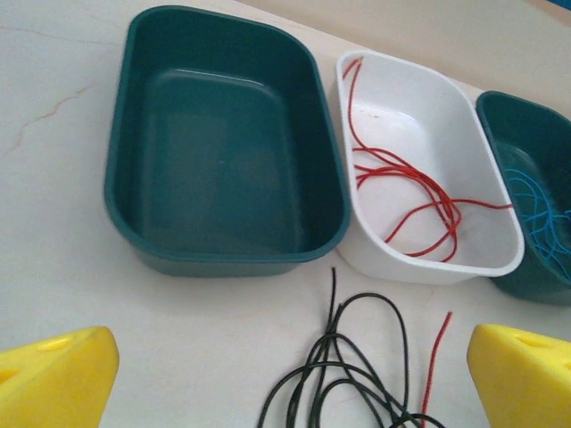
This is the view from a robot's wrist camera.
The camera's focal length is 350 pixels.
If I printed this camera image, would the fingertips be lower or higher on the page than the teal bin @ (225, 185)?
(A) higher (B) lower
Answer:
B
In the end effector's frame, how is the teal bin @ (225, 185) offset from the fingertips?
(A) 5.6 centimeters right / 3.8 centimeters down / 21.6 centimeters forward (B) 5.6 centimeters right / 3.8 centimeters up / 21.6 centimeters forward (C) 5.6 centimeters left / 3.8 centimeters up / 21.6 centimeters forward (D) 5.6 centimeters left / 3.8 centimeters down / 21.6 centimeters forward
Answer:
D
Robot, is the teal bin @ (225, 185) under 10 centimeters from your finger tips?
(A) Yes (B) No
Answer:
B
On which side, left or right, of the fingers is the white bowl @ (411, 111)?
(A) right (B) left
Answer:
A
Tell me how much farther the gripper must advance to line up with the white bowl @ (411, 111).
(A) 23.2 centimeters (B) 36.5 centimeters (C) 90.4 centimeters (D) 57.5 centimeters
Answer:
B
